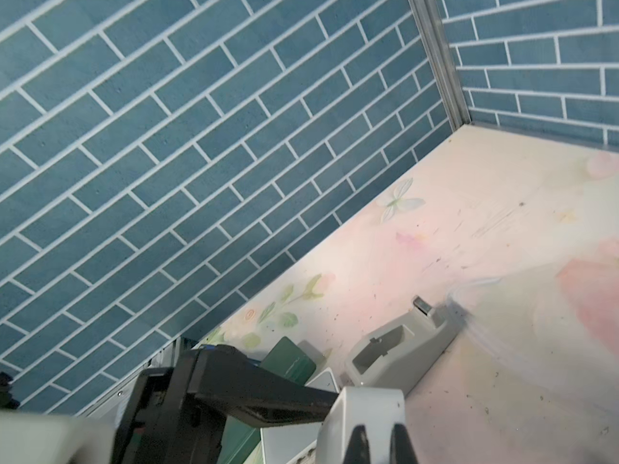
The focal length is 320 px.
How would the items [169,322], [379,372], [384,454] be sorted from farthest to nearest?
[169,322]
[379,372]
[384,454]

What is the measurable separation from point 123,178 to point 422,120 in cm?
56.5

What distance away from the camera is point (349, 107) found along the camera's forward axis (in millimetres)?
644

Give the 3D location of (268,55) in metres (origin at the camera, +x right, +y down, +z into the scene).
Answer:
(-0.059, -0.271, 0.586)

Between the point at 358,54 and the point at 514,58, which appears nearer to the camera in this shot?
the point at 514,58

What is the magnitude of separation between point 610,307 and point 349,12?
57.9cm

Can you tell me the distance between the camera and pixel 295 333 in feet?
1.658

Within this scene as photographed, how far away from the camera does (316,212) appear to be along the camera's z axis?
701 millimetres

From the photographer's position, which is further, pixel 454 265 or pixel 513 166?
pixel 513 166

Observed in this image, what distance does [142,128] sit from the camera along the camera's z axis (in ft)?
1.904

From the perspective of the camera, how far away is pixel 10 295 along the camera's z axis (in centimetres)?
62.0

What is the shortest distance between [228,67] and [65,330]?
51.1 centimetres

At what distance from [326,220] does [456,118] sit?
357 millimetres

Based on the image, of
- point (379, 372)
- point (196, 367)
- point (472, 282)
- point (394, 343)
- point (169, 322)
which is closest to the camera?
point (196, 367)

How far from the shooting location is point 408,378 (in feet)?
1.038

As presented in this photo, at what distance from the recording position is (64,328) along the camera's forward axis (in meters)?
0.658

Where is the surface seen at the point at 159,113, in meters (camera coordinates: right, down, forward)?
(-0.223, -0.169, 0.579)

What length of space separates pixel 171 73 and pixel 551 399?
634 millimetres

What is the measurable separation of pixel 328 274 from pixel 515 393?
1.141 feet

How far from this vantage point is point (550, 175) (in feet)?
1.336

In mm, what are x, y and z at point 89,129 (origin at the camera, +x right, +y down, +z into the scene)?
(-312, -137, 566)

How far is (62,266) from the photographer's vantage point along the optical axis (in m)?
0.622

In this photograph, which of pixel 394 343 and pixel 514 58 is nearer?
pixel 394 343
